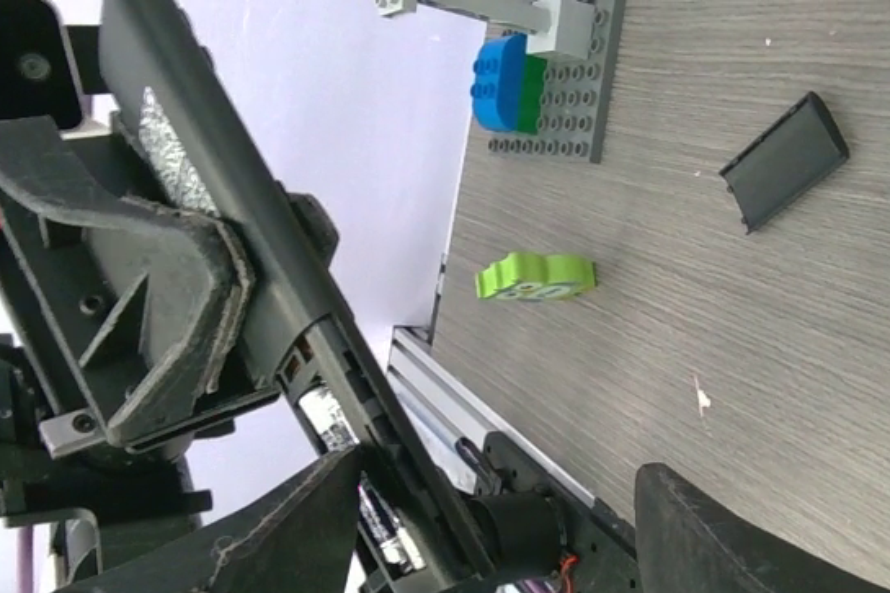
Distance of the black rectangular battery cover from the lens?
A: 13.2 inches B: 21.2 inches
A
Before I go further, how long is the black rectangular battery cover?
A: 1.2 inches B: 2.3 inches
B
